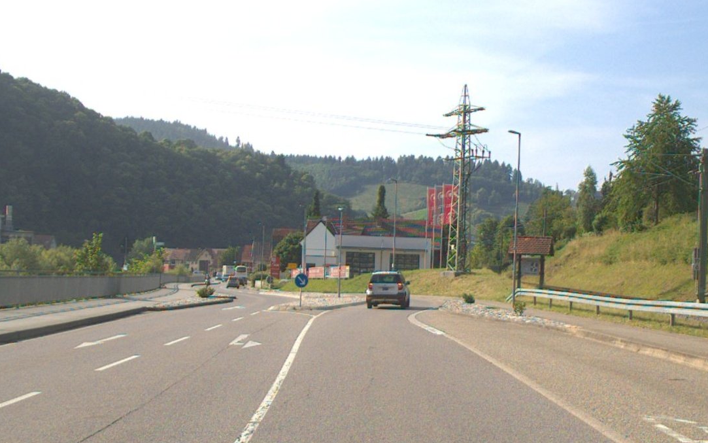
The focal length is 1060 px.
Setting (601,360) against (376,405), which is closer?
(376,405)

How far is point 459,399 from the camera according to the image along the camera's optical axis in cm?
1271

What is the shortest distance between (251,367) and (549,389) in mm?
5228

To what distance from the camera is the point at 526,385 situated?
14.3 meters

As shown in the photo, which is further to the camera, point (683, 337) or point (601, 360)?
point (683, 337)

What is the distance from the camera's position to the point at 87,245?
2131 inches

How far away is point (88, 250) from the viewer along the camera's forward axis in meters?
54.1

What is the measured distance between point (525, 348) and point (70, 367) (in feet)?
28.3

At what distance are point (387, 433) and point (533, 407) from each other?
248 centimetres

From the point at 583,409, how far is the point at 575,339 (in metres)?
12.1

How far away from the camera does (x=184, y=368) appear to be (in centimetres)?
1638

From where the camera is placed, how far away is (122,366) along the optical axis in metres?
16.9

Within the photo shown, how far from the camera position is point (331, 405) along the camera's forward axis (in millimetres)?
12107

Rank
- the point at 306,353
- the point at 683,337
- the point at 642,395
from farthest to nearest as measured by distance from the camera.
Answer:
the point at 683,337
the point at 306,353
the point at 642,395

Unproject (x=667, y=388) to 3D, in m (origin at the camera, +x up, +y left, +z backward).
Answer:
(-2.11, -4.17, -13.75)

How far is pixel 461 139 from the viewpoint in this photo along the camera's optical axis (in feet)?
252

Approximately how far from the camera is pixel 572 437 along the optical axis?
981 cm

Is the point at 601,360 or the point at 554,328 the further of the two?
the point at 554,328

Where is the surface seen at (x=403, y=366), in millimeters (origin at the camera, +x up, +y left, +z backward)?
(-2220, -799, -16849)

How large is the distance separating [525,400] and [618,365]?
200 inches

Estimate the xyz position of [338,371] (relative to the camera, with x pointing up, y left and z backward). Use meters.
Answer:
(-2.18, 0.23, -16.08)

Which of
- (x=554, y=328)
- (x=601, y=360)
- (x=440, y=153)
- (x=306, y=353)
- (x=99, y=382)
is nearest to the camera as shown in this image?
(x=99, y=382)

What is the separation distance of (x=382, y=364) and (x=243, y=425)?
699 centimetres
